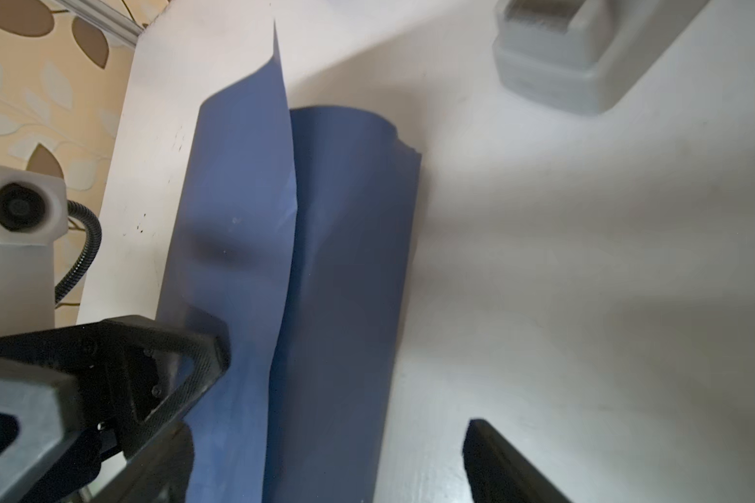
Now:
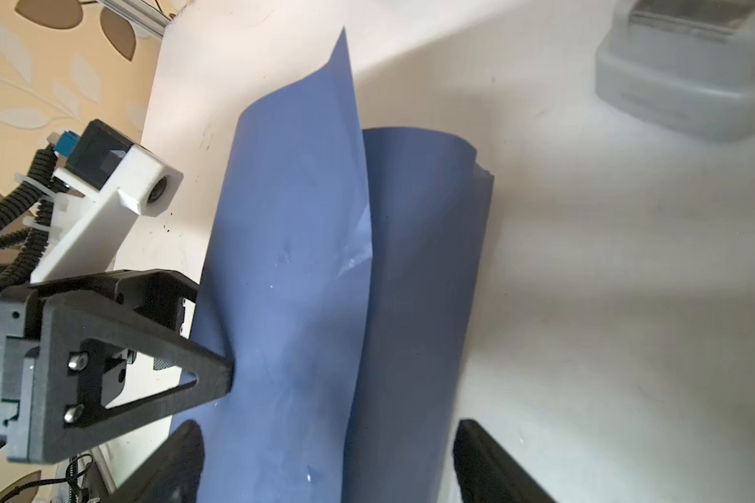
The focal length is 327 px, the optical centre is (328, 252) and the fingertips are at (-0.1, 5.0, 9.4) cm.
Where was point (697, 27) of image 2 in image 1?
[549, 20]
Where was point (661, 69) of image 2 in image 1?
[534, 56]
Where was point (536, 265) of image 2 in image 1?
[456, 233]
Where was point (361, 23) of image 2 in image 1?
[316, 28]
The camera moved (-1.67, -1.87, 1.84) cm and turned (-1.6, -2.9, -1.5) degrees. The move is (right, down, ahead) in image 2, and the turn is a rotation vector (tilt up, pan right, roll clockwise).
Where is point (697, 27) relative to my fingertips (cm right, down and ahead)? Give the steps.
Same point in image 1: (549, 20)
Lens distortion: small
Without the rotation = (549, 20) rotated by (1.6, 2.9, 1.5) degrees = (586, 3)
Disparity in x = 586 - 697 = -111 px
Pixels from centre = 586 - 328 = 258 px
Depth = (focal length · move right - pixels from centre · move ahead) / disparity = (327 · (-1.67) - 258 · 1.84) / (-111) = (-546.09 - 474.72) / (-111) = -1020.81 / (-111) = 9.2 cm
Right of the camera ≈ 10.4 cm
Down from the camera ≈ -6.0 cm
From the fingertips = (right, down, depth) - fingertips = (10.4, -6.0, 9.2) - (-0.1, 5.0, 9.4) = (10.5, -11.0, -0.2) cm
Between the fingers? no
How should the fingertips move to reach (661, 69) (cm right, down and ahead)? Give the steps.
Same point in image 1: (534, 56)
Lens distortion: small
Without the rotation = (534, 56) rotated by (1.6, 2.9, 1.5) degrees = (567, 42)
Disparity in x = 567 - 661 = -94 px
Pixels from centre = 567 - 328 = 239 px
Depth = (focal length · move right - pixels from centre · move ahead) / disparity = (327 · (-1.67) - 239 · 1.84) / (-94) = (-546.09 - 439.76) / (-94) = -985.85 / (-94) = 10.5 cm
Right of the camera ≈ 10.7 cm
Down from the camera ≈ -5.6 cm
From the fingertips = (right, down, depth) - fingertips = (10.7, -5.6, 10.5) - (-0.1, 5.0, 9.4) = (10.8, -10.6, 1.1) cm
Between the fingers? no
